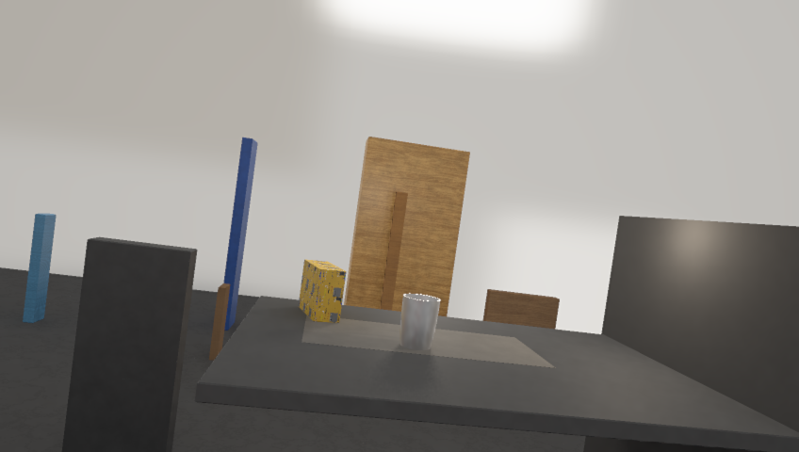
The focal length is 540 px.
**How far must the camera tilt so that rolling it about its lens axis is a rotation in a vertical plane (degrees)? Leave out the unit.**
2

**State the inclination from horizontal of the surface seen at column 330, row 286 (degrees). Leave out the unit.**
90

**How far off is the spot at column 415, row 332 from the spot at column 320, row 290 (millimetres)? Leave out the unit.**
259

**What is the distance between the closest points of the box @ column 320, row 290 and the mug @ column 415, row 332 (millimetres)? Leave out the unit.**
172

